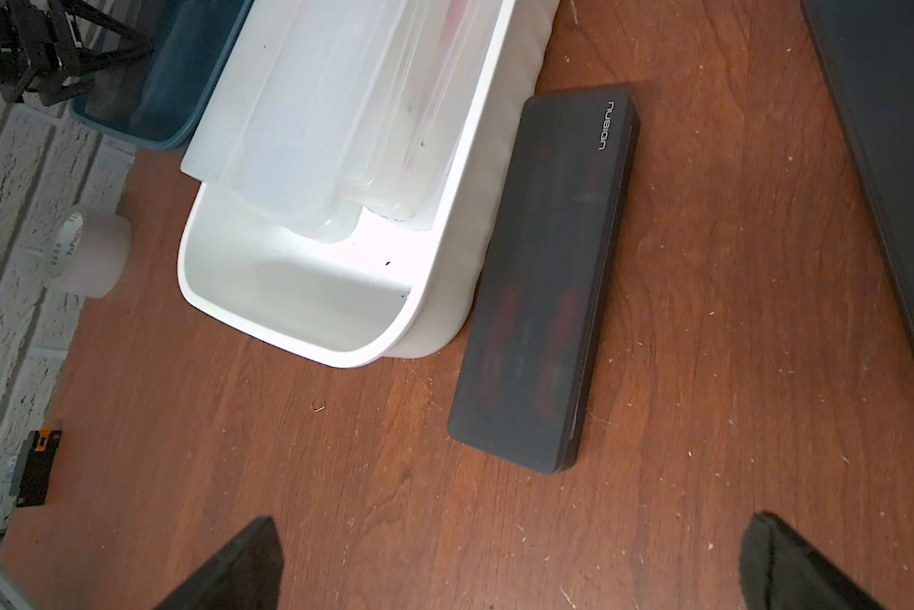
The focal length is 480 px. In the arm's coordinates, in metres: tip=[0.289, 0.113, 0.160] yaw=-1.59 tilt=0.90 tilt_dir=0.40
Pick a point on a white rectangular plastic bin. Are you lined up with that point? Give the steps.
White rectangular plastic bin: at (362, 299)
Going straight down, the gripper lands at: (664, 491)
Gap right in the image ≈ -0.201 m
Gap up in the image ≈ 0.109 m
Image right, in the arm's axes = (cos(yaw), sin(yaw)) = (cos(-1.59), sin(-1.59)) = (-0.019, -1.000)
Image up, in the arm's axes = (-sin(yaw), cos(yaw)) = (1.000, -0.019)
Move = gap right · image right + gap up · image up = -0.201 · (-0.019, -1.000) + 0.109 · (1.000, -0.019) = (0.113, 0.199) m
New position = tip + move = (0.289, 0.113) + (0.113, 0.199) = (0.402, 0.312) m
Length of the move = √(0.113² + 0.199²) = 0.229 m
Lined up (within 0.02 m)? 0.229 ≥ 0.02, so no
